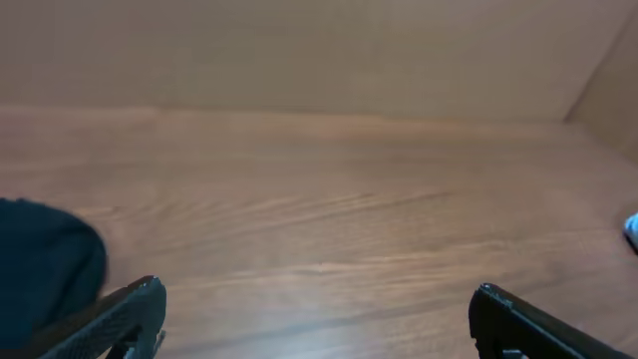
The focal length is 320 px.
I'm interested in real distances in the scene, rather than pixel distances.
| distance from pixel [79, 66] to pixel [308, 179] | 41.5 cm |
| pixel [55, 81] vs pixel [17, 219] farther | pixel [55, 81] |
| distance camera to pixel [382, 208] | 50.9 cm |
| pixel [308, 179] depth value | 52.7 cm |
| pixel [340, 191] camera depth | 52.0 cm |
| nearer to lens (pixel [610, 23] / pixel [79, 66]) | pixel [79, 66] |
